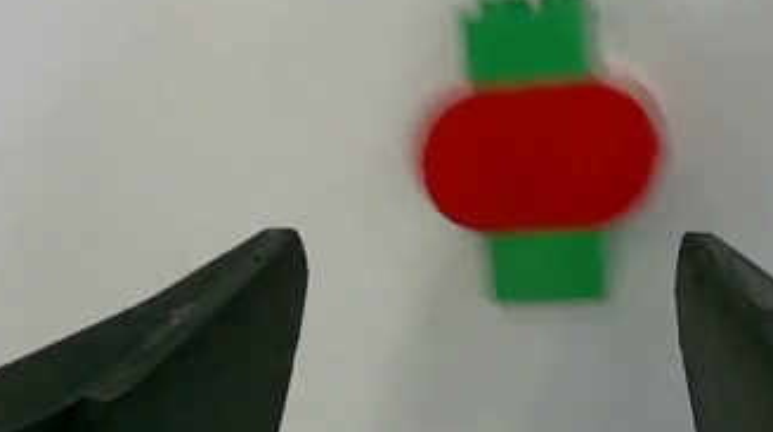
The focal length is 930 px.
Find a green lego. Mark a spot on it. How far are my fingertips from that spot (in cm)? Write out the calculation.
Where the fingertips would meet: pixel (485, 251), depth ~ 14.9 cm
Green lego: pixel (518, 36), depth ~ 22.9 cm
Forward = object depth - fingertip depth = 22.9 - 14.9 = 8.0 cm
Right of the fingertips ~ 0.5 cm
Down from the fingertips ~ -4.4 cm
Distance = sqrt(forward**2 + right**2 + down**2) = sqrt(8.0**2 + 0.5**2 + (-4.4)**2) = 9.1 cm
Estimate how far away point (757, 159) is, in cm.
25.2
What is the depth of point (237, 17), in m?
0.277
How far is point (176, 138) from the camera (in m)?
0.288
